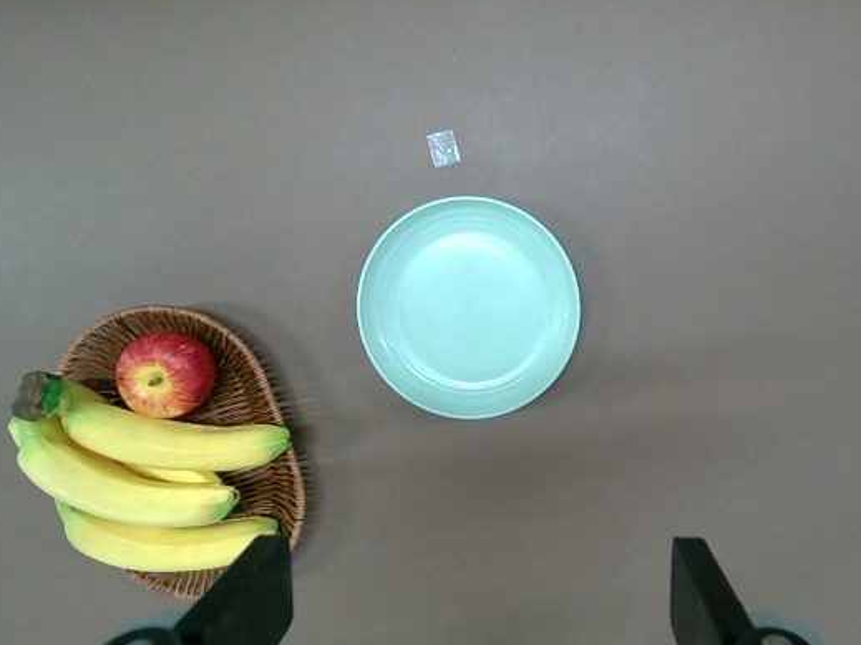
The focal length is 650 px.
What's the forward offset of the mint-green plate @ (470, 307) from the fingertips along the tool axis (cm)? Answer in a sentence. Projected onto the approach axis, the distance from the fingertips to the mint-green plate comes to 42.4 cm.
The mint-green plate, left or right of the fingertips, and how much (cm)? Answer in a sentence. The side offset from the fingertips to the mint-green plate works out to 4.0 cm to the left.
